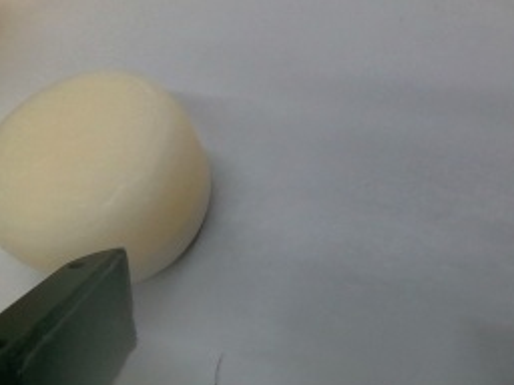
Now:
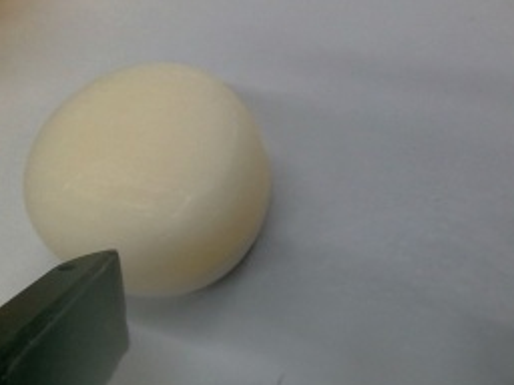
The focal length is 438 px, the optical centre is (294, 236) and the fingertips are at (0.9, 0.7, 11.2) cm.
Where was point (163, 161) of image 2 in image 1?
[99, 157]
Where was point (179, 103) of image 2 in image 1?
[116, 104]
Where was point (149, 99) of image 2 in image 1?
[89, 102]
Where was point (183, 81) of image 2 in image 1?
[121, 85]
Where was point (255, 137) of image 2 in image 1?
[190, 134]
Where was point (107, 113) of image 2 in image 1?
[50, 117]
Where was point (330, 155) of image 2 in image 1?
[272, 152]
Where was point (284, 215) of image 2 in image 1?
[227, 208]
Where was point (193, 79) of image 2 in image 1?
[130, 83]
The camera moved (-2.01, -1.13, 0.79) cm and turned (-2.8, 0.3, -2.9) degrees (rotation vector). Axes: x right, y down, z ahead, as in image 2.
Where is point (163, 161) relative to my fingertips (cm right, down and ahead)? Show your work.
Same point in image 1: (99, 157)
Lens distortion: small
Corrected for the turn = (99, 157) rotated by (2.8, -0.3, 2.9) degrees = (99, 124)
Shift in x = 99 - 163 = -64 px
Pixels from centre = 99 - 294 = -195 px
Depth = (focal length × move right - pixels from centre × move ahead) / shift = (438 × (-2.01) - (-195) × 0.79) / (-64) = (-880.38 - (-154.05)) / (-64) = -726.33 / (-64) = 11.3 cm
Right of the camera = (x - centre x) × depth / focal length = (163 - 294) × 11.3 / 438 = -3.4 cm
Down from the camera = (y - centre y) × depth / focal length = (161 - 236) × 11.3 / 438 = -1.9 cm
From the fingertips = (right, down, depth) - fingertips = (-3.4, -1.9, 11.3) - (0.9, 0.7, 11.2) = (-4.3, -2.6, 0.1) cm
Would the fingertips close on that exact spot? no
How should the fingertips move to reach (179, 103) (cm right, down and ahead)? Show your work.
Same point in image 1: (116, 104)
Lens distortion: small
Corrected for the turn = (116, 104) rotated by (2.8, -0.3, 2.9) degrees = (118, 71)
Shift in x = 118 - 179 = -61 px
Pixels from centre = 118 - 294 = -176 px
Depth = (focal length × move right - pixels from centre × move ahead) / shift = (438 × (-2.01) - (-176) × 0.79) / (-61) = (-880.38 - (-139.04)) / (-61) = -741.34 / (-61) = 12.2 cm
Right of the camera = (x - centre x) × depth / focal length = (179 - 294) × 12.2 / 438 = -3.2 cm
Down from the camera = (y - centre y) × depth / focal length = (103 - 236) × 12.2 / 438 = -3.7 cm
From the fingertips = (right, down, depth) - fingertips = (-3.2, -3.7, 12.2) - (0.9, 0.7, 11.2) = (-4.1, -4.4, 1.0) cm
Would the fingertips close on that exact spot? no
